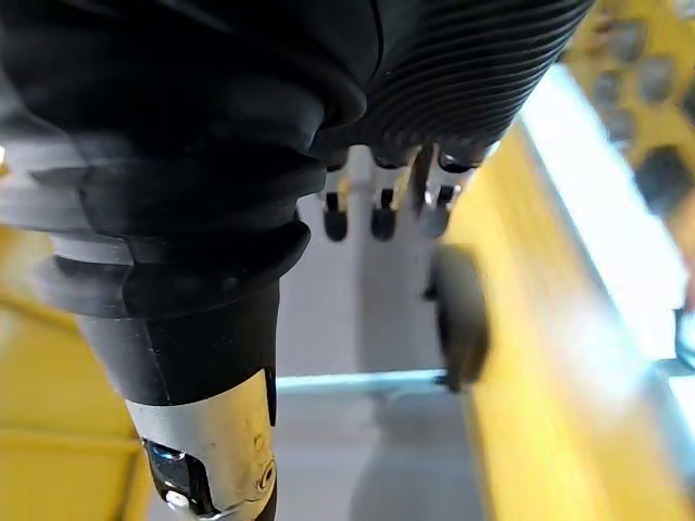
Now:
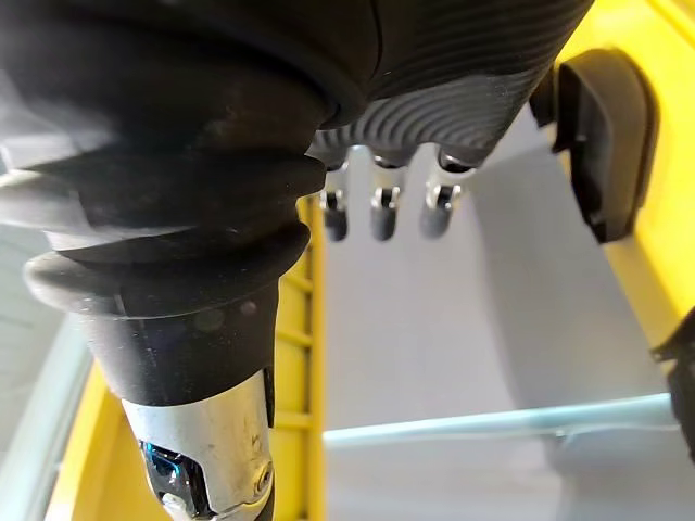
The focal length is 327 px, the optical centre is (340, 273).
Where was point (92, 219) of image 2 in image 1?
on the gripper
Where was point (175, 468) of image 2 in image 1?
on the gripper
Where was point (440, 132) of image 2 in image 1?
on the gripper
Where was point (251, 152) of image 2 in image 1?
on the gripper
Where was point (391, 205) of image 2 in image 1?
on the gripper
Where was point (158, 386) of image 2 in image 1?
on the gripper
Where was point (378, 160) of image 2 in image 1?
on the gripper
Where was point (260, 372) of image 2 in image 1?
on the gripper
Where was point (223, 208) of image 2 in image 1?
on the gripper
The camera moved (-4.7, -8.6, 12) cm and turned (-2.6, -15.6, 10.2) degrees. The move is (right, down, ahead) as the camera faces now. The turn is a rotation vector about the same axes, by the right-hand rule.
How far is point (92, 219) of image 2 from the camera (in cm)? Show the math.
Same point in image 1: it moves with the camera, so can't triangulate
Depth: about 4.7 cm
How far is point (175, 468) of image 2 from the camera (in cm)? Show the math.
Same point in image 1: it moves with the camera, so can't triangulate
Depth: about 8.3 cm
